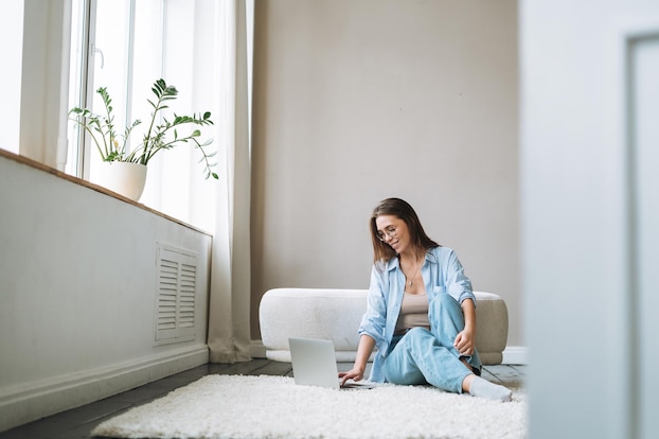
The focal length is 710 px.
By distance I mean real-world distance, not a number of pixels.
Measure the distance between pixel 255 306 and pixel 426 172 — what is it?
1249mm

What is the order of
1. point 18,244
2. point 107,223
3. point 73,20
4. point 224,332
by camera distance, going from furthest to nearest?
1. point 224,332
2. point 73,20
3. point 107,223
4. point 18,244

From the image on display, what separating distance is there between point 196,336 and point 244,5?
70.6 inches

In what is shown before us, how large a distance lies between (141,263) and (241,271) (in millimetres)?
1107

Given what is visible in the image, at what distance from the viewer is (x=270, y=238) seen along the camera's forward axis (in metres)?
4.11

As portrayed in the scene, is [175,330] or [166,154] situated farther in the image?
[166,154]

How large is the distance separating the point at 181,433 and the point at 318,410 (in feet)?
1.42

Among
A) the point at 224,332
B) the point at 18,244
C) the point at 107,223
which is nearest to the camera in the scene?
the point at 18,244

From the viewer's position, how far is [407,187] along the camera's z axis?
410cm

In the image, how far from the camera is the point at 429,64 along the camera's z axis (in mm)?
4166

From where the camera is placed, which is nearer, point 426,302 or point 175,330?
point 426,302

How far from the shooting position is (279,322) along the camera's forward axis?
3.42m

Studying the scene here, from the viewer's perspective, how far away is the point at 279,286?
13.4 ft

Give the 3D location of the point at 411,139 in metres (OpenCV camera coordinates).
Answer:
(0.48, -0.47, 4.13)

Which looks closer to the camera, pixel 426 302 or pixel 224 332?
pixel 426 302

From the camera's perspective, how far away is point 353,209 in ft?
13.5

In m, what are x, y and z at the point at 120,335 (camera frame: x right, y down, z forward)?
(-0.71, 0.39, 2.42)

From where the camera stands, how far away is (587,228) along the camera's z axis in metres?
0.58

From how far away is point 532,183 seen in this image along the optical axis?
0.60 m

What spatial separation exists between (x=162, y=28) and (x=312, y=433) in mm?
2969

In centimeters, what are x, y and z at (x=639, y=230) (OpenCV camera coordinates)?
(25, 1, 57)

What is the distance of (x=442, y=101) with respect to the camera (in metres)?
4.15

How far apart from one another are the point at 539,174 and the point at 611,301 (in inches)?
4.7
